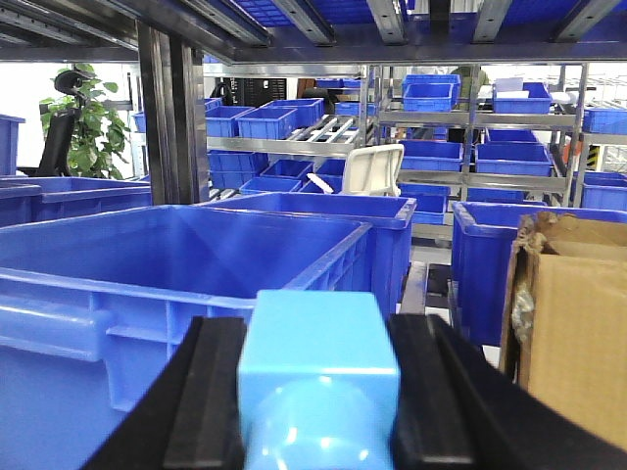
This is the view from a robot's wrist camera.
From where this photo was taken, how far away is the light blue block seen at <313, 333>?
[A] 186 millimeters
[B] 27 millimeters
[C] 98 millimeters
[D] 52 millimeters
C
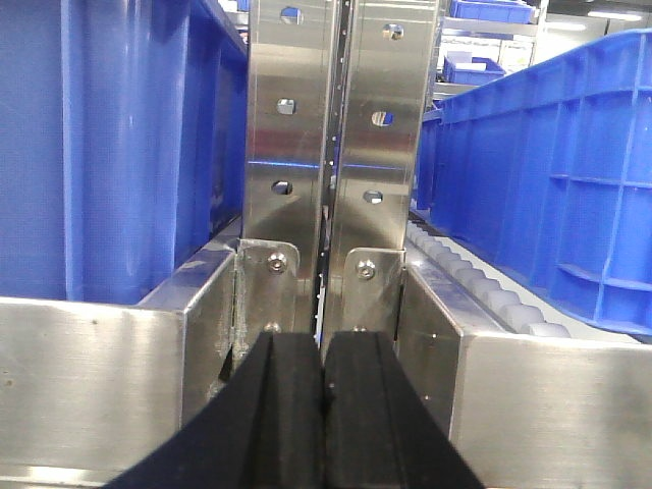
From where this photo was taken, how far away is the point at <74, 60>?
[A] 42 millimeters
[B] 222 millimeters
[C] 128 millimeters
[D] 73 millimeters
B
